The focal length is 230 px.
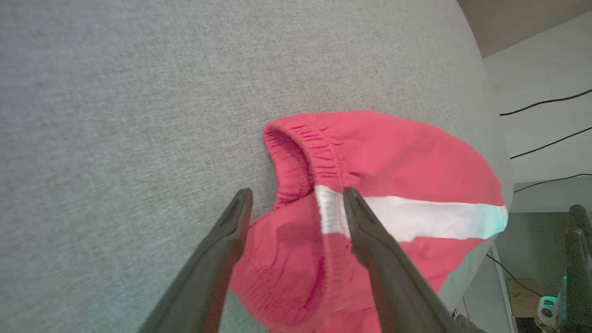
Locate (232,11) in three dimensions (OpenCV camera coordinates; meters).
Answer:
(-0.047, -0.115, 0.172)

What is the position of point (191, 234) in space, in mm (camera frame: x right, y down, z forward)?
(-58, 38, 125)

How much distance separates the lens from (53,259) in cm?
9.2

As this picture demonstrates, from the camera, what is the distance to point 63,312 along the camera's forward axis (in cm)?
9.0

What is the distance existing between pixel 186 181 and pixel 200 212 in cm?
1.9

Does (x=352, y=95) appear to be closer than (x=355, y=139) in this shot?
No

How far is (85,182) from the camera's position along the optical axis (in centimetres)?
10.4

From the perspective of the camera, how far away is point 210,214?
0.132 metres

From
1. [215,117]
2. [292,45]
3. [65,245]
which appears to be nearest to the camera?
[65,245]

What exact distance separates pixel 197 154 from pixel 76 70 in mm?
71

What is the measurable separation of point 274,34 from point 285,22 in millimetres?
19

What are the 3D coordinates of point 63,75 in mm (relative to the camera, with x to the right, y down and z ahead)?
(-114, -45, 109)

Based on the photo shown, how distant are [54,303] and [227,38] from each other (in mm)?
175

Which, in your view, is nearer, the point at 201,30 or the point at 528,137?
the point at 201,30

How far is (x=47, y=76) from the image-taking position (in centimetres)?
10.5

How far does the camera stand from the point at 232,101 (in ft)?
0.506

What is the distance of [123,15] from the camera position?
0.428 ft

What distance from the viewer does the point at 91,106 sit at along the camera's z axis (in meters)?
0.112

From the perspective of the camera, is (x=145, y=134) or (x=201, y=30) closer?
(x=145, y=134)

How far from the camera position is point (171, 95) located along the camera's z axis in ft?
0.439

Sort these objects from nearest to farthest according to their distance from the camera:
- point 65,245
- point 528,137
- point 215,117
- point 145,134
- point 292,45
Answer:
point 65,245 < point 145,134 < point 215,117 < point 292,45 < point 528,137

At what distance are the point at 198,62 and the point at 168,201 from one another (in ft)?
0.294

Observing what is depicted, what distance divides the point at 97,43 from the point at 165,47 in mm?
33
